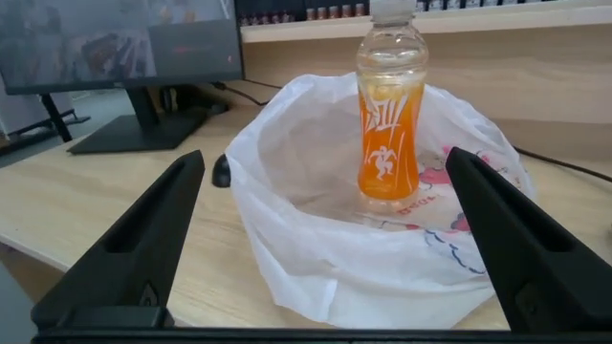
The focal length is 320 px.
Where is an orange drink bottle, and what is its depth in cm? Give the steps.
Position in the image: (390, 113)
Edge pixels: (360, 107), (420, 107)
Apparent size = 420 − 360 = 60 px
True size ≈ 5.8 cm
Depth = focal length × true size / apparent size = 320 × 5.8 / 60 = 30.9 cm
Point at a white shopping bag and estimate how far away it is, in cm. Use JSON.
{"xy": [325, 259], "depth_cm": 24.8}
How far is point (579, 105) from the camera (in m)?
0.486
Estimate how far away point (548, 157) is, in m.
0.418
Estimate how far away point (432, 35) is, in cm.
52.4
